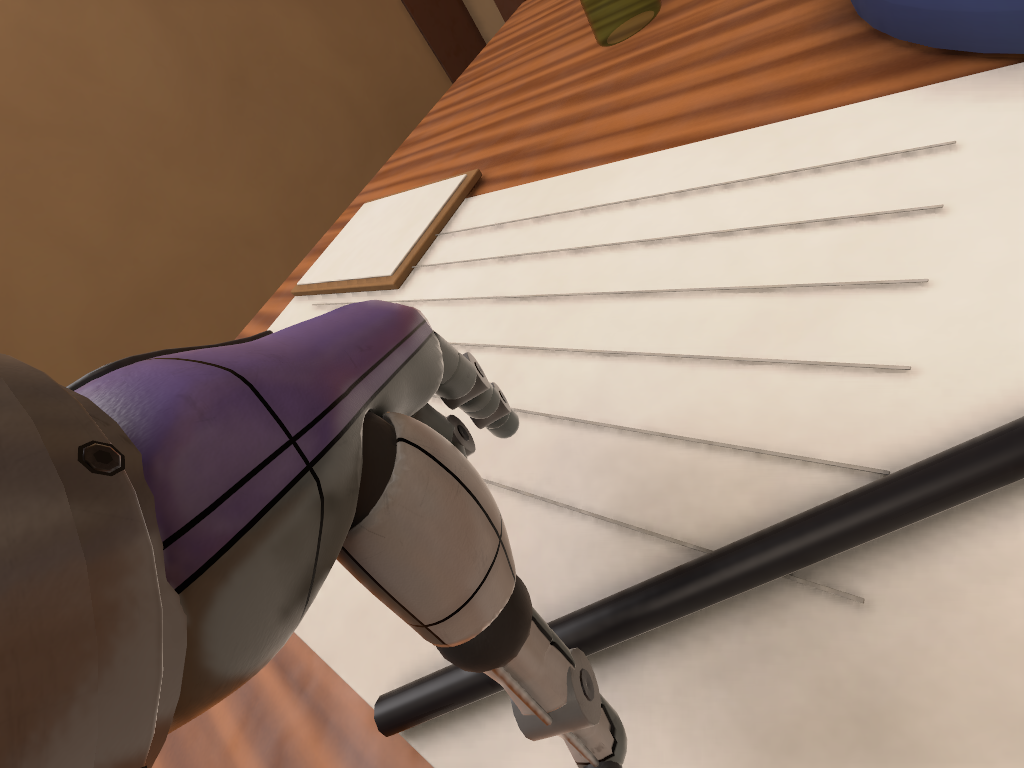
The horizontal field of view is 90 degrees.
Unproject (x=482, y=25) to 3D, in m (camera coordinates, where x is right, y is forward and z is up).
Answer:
(-0.118, 2.036, 1.434)

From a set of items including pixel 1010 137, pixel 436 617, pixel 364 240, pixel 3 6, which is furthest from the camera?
pixel 3 6

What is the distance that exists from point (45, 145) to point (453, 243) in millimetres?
1312

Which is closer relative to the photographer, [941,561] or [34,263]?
[941,561]

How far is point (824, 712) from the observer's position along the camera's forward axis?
148 millimetres

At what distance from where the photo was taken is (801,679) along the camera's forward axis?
15.5cm

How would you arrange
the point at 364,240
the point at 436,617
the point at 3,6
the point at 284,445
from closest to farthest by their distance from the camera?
the point at 284,445 → the point at 436,617 → the point at 364,240 → the point at 3,6

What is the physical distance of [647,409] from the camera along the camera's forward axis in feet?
0.810

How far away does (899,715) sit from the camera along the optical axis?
140mm

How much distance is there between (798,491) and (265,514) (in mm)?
187

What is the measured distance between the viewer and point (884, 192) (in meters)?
0.250

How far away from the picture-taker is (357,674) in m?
0.244

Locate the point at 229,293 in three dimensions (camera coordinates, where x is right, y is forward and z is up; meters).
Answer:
(-0.828, 1.491, 0.265)

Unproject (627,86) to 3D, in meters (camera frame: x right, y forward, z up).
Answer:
(0.113, 0.496, 0.290)

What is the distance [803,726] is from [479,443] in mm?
192

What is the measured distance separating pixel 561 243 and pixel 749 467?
0.763ft

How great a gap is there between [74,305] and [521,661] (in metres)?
1.581

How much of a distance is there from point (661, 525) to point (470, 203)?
0.410m

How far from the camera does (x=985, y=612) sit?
143 mm

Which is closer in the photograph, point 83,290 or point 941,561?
point 941,561

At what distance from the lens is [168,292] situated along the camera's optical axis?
1.382 meters

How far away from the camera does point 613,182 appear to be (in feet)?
1.293

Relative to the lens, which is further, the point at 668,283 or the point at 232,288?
the point at 232,288
